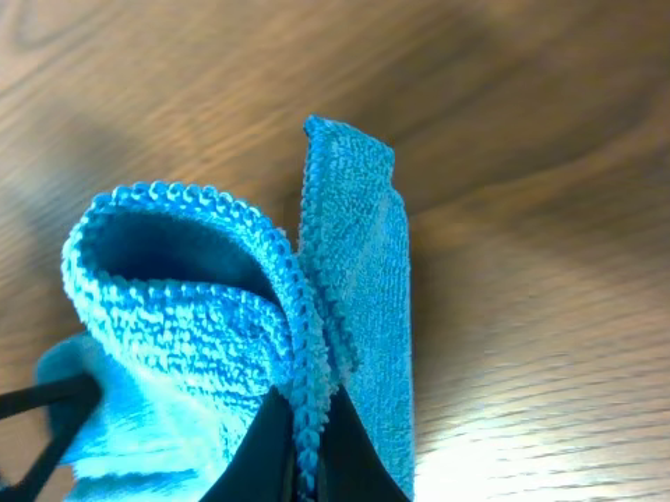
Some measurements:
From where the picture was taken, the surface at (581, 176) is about 0.153 m away.
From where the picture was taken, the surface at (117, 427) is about 0.234 m away.
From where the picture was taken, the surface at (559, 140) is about 0.156 m away.
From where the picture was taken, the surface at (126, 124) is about 0.247 m away.
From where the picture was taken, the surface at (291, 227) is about 0.200 m away.
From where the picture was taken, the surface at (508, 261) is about 0.162 m away.
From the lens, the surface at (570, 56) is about 0.155 m away.
